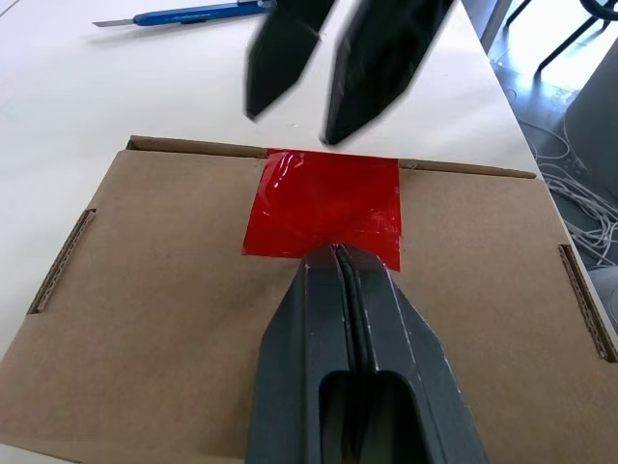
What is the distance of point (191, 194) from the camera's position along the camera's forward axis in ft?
0.390

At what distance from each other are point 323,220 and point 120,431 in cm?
7.1

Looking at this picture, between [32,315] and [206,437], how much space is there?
0.056 metres

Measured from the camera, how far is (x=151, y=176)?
123 mm

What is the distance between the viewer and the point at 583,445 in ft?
0.254

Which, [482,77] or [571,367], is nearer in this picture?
[571,367]

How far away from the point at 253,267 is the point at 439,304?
0.049 metres

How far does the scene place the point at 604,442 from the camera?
0.250 feet

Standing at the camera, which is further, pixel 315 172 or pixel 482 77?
pixel 482 77

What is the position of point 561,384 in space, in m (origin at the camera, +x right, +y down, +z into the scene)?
(0.058, 0.035, 0.086)

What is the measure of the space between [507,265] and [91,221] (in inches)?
4.81

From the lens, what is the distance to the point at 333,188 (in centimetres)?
12.0

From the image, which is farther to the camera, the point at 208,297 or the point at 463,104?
the point at 463,104

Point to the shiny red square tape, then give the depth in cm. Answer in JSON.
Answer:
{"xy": [325, 206], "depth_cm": 11.6}

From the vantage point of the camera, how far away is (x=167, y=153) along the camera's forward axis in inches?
5.10

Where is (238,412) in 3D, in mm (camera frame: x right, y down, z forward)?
(-15, 38, 80)

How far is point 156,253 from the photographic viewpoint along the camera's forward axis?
0.105 meters

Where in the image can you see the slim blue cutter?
[187,13]

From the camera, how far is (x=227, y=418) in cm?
7.9
